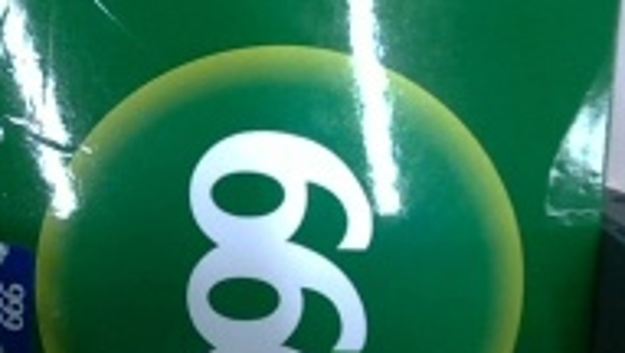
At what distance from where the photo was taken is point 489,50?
8.0cm

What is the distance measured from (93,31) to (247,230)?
27 millimetres

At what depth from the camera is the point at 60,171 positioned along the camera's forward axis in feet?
0.24

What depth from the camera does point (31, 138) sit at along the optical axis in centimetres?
7.4

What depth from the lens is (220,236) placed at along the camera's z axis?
78 millimetres

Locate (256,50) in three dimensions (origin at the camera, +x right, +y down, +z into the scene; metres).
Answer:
(-0.006, -0.014, 0.076)

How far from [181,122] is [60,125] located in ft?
0.04

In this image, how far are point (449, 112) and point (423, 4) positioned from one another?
0.01 m

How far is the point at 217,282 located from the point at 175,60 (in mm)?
25

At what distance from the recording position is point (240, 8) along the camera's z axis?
7.5cm

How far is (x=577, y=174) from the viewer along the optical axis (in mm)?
84

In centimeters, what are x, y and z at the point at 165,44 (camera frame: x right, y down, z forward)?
(-1.6, -1.4, 7.5)

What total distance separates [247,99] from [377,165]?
16 millimetres

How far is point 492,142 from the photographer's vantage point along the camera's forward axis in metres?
0.08

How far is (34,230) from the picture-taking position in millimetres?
75

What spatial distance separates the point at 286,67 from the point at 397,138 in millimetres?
14

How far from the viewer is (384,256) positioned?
0.264 feet

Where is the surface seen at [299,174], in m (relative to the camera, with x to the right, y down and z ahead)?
(-0.002, 0.000, 0.078)
